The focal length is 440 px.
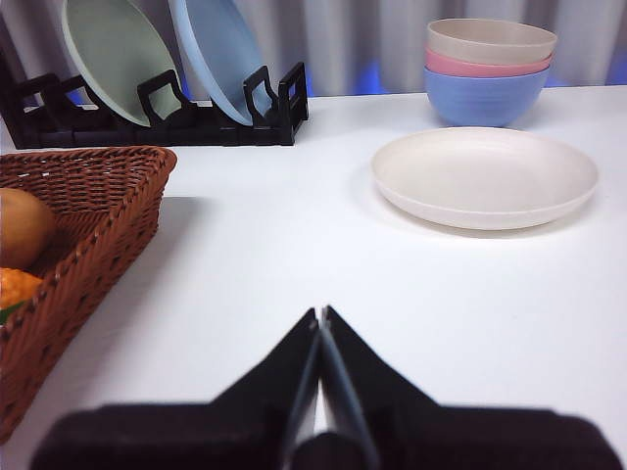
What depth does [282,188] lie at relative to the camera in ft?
1.526

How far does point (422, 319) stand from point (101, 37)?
545mm

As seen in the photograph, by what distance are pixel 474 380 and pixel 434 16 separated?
0.599 meters

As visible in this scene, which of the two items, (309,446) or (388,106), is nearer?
(309,446)

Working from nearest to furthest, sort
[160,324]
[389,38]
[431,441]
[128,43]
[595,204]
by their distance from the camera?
[431,441] → [160,324] → [595,204] → [128,43] → [389,38]

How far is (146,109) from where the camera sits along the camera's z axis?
1.906ft

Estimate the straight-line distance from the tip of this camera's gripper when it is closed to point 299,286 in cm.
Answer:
19.9

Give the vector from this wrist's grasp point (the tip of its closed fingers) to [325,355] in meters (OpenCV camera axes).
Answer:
(0.000, 0.001, -0.014)

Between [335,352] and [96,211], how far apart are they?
382mm

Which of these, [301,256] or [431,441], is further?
[301,256]

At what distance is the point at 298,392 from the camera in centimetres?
8.4

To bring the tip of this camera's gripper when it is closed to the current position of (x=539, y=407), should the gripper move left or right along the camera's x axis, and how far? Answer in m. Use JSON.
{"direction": "right", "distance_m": 0.110}

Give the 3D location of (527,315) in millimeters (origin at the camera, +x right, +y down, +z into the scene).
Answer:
(130, 52, 279)

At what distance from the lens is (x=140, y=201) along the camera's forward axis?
1.072 ft

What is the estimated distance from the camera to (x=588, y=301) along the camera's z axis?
287 mm

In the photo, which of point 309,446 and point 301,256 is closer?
point 309,446

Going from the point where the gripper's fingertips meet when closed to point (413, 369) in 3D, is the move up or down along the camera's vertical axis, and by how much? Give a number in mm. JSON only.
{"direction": "down", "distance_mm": 47}

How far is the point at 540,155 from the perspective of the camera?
444 mm

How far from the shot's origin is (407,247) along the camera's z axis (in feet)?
1.162

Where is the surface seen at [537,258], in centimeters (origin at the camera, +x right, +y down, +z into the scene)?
(16.0, 1.9, 32.8)

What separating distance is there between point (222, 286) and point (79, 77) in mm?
502

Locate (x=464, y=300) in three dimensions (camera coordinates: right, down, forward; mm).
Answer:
(96, 44, 295)

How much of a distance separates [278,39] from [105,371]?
601 mm

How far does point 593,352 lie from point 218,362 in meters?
0.216

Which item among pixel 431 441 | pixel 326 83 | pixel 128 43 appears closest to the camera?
pixel 431 441

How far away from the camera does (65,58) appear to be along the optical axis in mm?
770

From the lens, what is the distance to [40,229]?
32.4cm
